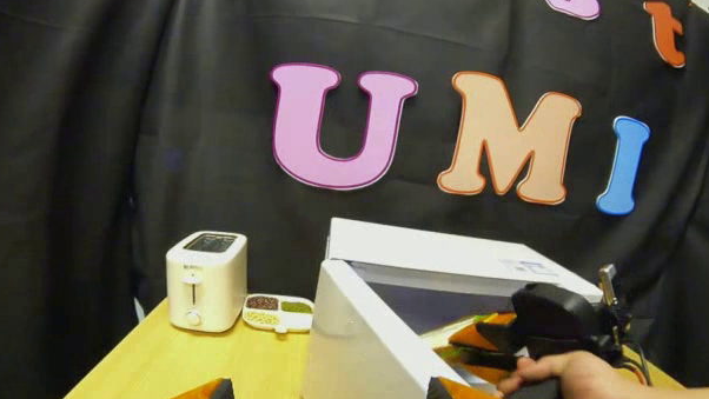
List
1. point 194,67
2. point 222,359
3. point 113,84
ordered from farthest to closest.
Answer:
point 194,67, point 113,84, point 222,359

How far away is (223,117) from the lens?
0.777 m

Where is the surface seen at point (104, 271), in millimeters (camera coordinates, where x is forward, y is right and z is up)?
(654, -526, -166)

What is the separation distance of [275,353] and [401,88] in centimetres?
64.3

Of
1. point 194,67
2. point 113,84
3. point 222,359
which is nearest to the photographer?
point 222,359

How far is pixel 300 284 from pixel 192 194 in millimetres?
341

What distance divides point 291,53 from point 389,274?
0.600m

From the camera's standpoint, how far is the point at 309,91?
30.61 inches

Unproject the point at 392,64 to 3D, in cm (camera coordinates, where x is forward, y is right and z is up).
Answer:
(77.9, 8.7, 33.9)

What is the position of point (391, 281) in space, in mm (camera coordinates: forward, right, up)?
(443, 46, -112)

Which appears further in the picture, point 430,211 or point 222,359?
point 430,211

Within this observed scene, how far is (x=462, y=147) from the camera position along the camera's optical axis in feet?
2.610

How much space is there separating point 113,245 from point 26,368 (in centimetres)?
36.4

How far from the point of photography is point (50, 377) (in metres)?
0.457

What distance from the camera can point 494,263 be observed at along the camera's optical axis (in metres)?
0.516

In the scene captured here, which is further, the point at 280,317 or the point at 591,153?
the point at 591,153

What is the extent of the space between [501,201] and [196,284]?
664 millimetres

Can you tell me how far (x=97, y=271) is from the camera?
630 mm

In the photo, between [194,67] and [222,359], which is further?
[194,67]

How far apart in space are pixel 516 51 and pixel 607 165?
1.297ft

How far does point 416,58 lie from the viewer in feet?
2.553

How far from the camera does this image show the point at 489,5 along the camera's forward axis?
2.512ft

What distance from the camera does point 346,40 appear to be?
77.0cm
